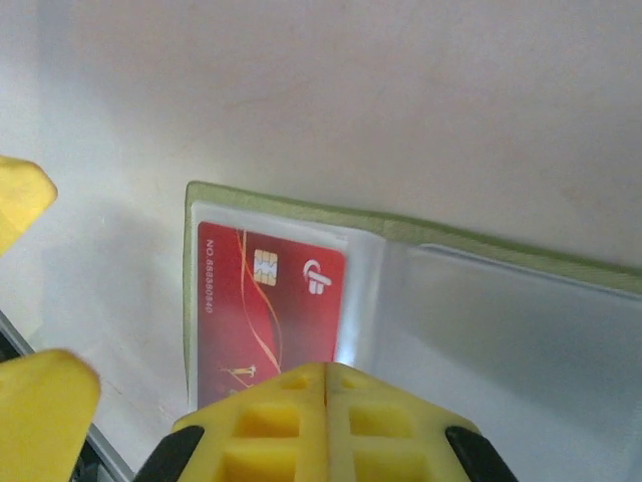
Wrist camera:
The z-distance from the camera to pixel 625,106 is 8.4 cm.
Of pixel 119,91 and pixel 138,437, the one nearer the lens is pixel 119,91.
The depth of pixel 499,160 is 10.0 cm.
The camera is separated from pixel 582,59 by 8.7 cm.
